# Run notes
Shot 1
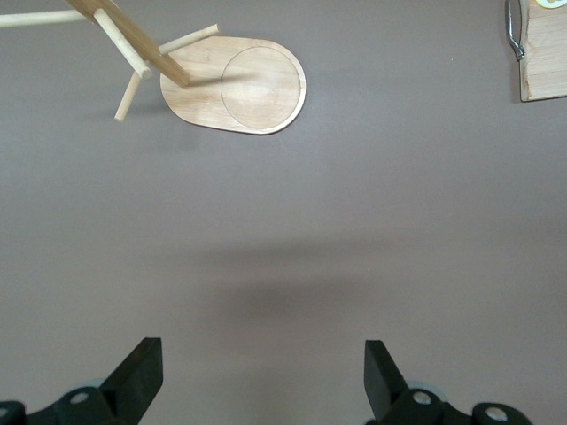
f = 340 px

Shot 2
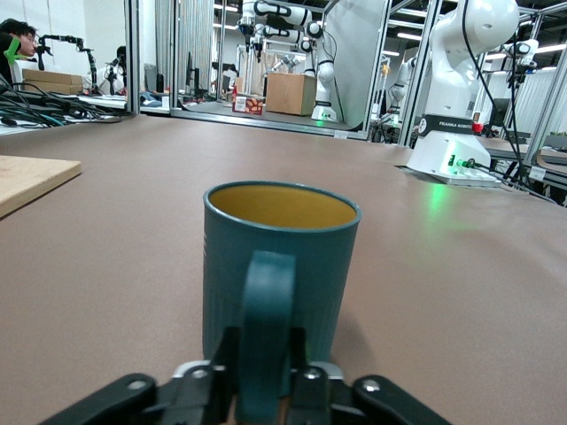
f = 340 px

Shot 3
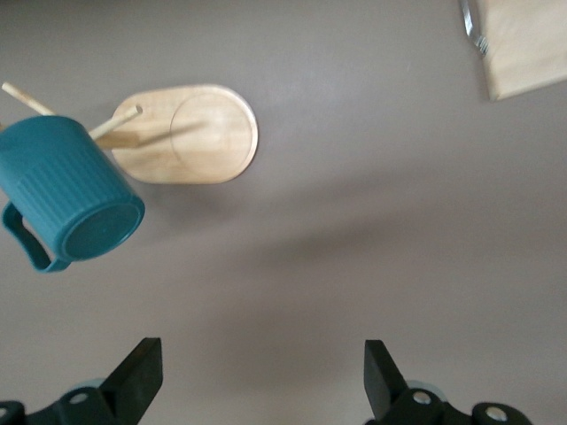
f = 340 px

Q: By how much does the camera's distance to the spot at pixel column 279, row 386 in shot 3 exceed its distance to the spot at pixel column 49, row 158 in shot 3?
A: About 32.5 centimeters further away.
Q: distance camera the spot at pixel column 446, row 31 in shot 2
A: It's about 75.5 centimeters away.
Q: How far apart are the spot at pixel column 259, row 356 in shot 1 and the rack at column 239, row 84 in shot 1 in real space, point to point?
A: It's about 44.0 centimeters.
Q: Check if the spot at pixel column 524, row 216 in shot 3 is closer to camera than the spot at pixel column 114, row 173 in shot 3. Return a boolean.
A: false
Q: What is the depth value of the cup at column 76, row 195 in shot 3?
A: Somewhere near 25.7 centimeters.
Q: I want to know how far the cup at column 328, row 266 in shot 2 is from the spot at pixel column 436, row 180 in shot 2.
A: About 77.9 centimeters.
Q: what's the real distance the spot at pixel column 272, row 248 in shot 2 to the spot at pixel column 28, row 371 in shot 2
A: It comes to 14.4 centimeters.
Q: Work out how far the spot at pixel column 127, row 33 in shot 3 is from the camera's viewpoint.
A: Roughly 47.2 centimeters from the viewpoint.
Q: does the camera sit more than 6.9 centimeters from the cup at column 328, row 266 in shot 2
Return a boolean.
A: true
